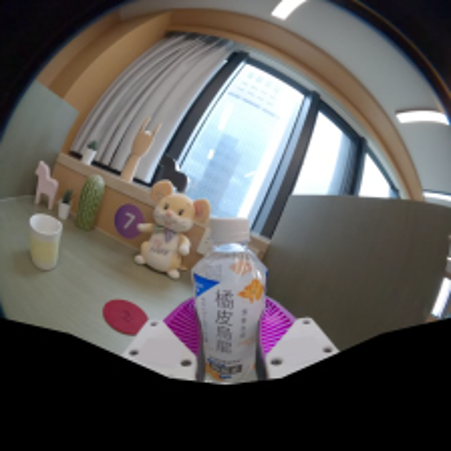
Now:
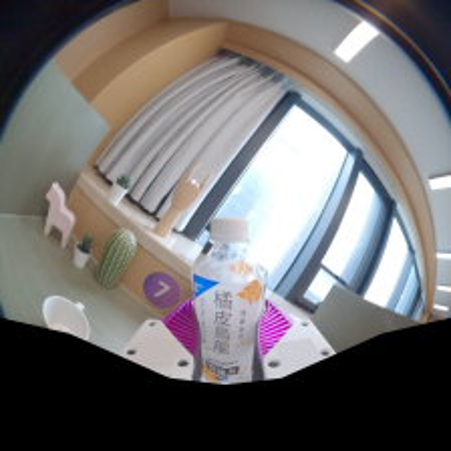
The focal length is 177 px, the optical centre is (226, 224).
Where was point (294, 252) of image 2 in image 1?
[264, 191]
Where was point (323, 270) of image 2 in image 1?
hidden
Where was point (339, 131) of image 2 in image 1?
[292, 79]
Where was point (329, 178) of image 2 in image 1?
[287, 120]
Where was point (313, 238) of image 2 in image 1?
[278, 175]
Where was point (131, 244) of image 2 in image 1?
[100, 183]
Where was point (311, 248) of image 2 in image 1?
[277, 184]
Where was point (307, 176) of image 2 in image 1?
[263, 120]
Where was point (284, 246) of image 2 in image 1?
[252, 186]
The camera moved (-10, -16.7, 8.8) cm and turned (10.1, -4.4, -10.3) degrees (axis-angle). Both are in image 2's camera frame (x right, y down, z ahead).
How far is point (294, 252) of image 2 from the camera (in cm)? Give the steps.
Match in image 1: (264, 191)
Lens distortion: too large to triangulate
Depth by eye ~ 123.6 cm
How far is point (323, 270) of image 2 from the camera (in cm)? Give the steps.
Match in image 1: hidden, so can't triangulate
Depth by eye ~ 114.4 cm
